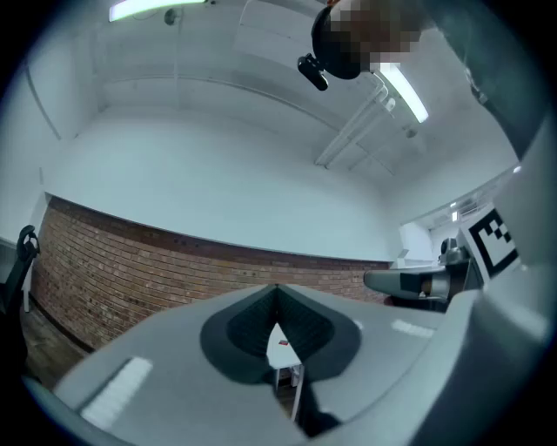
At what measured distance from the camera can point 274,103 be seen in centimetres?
128.2

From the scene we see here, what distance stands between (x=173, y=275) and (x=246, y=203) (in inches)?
33.54

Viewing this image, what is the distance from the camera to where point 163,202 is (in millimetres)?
841

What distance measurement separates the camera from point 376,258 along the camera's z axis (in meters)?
1.561

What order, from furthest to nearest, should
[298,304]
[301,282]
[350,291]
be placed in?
[350,291] → [301,282] → [298,304]

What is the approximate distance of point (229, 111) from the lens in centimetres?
138.3

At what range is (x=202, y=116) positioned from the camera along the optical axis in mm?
1220

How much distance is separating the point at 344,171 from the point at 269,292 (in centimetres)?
226.5

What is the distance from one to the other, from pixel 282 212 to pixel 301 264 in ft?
1.832

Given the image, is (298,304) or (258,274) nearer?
(298,304)

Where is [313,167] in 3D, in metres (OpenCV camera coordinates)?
(0.484, -0.729, 1.598)

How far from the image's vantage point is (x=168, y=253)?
87.1cm

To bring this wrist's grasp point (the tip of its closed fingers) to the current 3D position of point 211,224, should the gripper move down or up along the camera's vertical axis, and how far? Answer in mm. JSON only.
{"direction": "up", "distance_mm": 47}

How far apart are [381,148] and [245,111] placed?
6.665ft

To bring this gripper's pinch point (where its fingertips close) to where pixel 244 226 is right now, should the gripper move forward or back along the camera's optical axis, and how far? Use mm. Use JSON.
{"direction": "forward", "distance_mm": 927}

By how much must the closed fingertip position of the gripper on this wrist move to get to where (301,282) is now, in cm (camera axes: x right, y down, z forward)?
(23.7, 53.0, 110.1)

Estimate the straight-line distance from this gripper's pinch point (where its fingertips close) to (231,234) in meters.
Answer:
0.942

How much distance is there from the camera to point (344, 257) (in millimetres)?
1332

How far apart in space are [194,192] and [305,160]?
133.4 centimetres

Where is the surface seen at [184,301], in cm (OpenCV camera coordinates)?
(-71.5, 61.3, 80.9)

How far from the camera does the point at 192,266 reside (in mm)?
918

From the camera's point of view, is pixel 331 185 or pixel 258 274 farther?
pixel 331 185

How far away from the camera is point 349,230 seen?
149.4cm

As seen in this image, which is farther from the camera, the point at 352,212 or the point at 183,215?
the point at 352,212

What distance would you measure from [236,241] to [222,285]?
0.384m

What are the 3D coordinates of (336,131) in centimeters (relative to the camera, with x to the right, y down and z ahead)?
(82.3, -127.6, 149.5)

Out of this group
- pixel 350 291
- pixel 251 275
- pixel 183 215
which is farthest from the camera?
pixel 350 291
